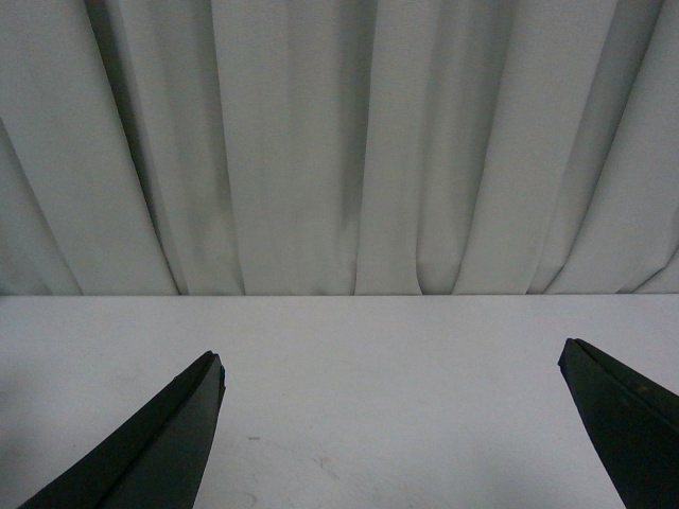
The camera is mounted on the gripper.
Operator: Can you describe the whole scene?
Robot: A plain, whitish surface with a few faint marks fills the lower part of the view, and nothing is resting on it. Behind it, pale grey fabric hangs in soft vertical folds. Two dark gripper fingers reach in from the lower left and lower right.
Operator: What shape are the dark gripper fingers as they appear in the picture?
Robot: They look like wedges that taper to a blunt point.
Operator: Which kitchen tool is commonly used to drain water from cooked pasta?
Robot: A colander
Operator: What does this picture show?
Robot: It shows an empty pale surface in front of a hanging light grey curtain, with two dark gripper fingers poking in from the bottom corners.
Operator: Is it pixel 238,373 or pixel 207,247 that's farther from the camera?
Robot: pixel 207,247
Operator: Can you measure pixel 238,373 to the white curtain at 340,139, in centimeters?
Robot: 27.2 cm
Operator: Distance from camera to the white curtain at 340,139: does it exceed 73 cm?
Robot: no
